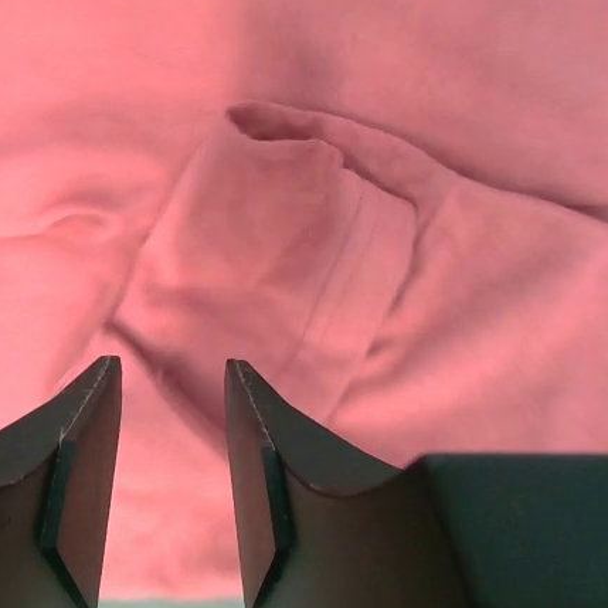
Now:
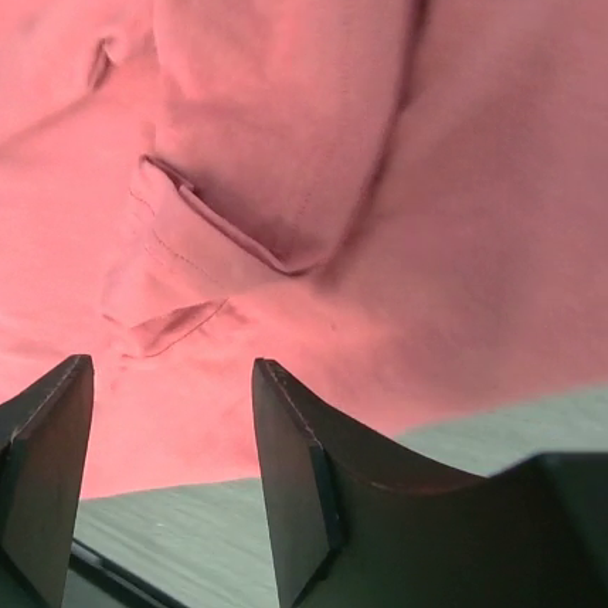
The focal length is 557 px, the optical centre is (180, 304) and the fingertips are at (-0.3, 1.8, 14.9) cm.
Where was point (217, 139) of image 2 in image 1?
[189, 328]
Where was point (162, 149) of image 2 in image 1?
[127, 319]
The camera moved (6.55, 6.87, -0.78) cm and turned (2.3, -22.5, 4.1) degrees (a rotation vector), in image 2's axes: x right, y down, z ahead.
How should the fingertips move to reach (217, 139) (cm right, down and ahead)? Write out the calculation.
In image 1: (189, 328)
Lens distortion: small
Corrected for the turn = (189, 328) rotated by (-2.3, 22.5, -4.1) degrees = (424, 345)
Shift in x = 424 - 217 = 207 px
Pixels from centre = 424 - 180 = 244 px
Depth = (focal length * move right - pixels from centre * move ahead) / shift = (557 * 6.55 - 244 * (-0.78)) / 207 = (3648.35 - (-190.32)) / 207 = 3838.67 / 207 = 18.5 cm
Right of the camera = (x - centre x) * depth / focal length = (217 - 180) * 18.5 / 557 = 1.2 cm
Down from the camera = (y - centre y) * depth / focal length = (139 - 304) * 18.5 / 557 = -5.5 cm
From the fingertips = (right, down, depth) - fingertips = (1.2, -5.5, 18.5) - (-0.3, 1.8, 14.9) = (1.5, -7.3, 3.6) cm
Between the fingers? no
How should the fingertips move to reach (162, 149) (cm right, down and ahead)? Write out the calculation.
In image 1: (127, 319)
Lens distortion: small
Corrected for the turn = (127, 319) rotated by (-2.3, 22.5, -4.1) degrees = (353, 339)
Shift in x = 353 - 162 = 191 px
Pixels from centre = 353 - 180 = 173 px
Depth = (focal length * move right - pixels from centre * move ahead) / shift = (557 * 6.55 - 173 * (-0.78)) / 191 = (3648.35 - (-134.94)) / 191 = 3783.29 / 191 = 19.8 cm
Right of the camera = (x - centre x) * depth / focal length = (162 - 180) * 19.8 / 557 = -0.6 cm
Down from the camera = (y - centre y) * depth / focal length = (149 - 304) * 19.8 / 557 = -5.5 cm
From the fingertips = (right, down, depth) - fingertips = (-0.6, -5.5, 19.8) - (-0.3, 1.8, 14.9) = (-0.3, -7.3, 4.9) cm
Between the fingers? no
